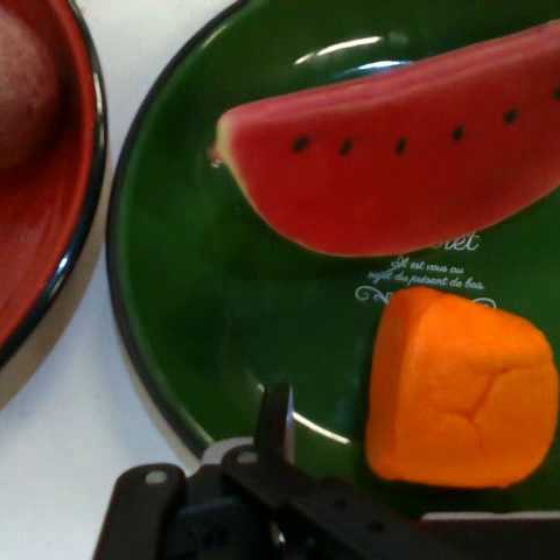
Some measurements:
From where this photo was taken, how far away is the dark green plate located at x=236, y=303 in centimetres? About 26.9 centimetres from the camera.
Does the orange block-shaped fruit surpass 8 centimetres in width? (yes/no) No.
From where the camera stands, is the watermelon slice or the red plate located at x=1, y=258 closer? The watermelon slice, I think.
